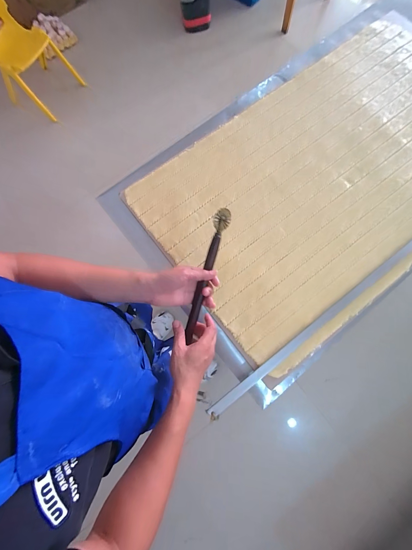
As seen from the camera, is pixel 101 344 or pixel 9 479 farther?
pixel 101 344

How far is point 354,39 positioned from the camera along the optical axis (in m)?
0.886

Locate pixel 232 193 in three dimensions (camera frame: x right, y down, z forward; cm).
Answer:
(8.2, -24.8, 76.0)

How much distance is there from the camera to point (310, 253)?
69.9 centimetres

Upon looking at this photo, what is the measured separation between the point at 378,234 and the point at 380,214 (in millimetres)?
64

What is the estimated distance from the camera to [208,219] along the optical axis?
2.427 ft

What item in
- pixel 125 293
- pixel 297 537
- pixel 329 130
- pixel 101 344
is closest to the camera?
pixel 101 344

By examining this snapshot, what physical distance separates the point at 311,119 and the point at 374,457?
1771 mm

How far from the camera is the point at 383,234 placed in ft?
2.302

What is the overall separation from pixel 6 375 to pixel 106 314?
0.769 ft

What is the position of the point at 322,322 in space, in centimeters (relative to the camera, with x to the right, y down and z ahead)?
(30.4, 12.4, 64.8)

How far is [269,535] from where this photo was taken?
1.405 metres

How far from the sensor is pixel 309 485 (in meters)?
1.516

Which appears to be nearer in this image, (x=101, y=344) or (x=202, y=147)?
(x=101, y=344)

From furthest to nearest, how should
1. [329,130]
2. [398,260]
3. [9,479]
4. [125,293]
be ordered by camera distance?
[329,130] → [398,260] → [125,293] → [9,479]

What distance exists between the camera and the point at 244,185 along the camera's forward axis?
2.507 feet

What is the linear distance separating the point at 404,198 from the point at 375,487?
151.3 cm

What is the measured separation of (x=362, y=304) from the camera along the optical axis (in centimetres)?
65.8

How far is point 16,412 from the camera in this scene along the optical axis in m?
0.195

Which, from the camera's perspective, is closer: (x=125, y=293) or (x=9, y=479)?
(x=9, y=479)

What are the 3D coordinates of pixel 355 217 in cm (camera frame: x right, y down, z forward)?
(43.2, -16.5, 72.0)

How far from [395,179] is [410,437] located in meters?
1.440

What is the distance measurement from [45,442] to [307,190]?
0.797m
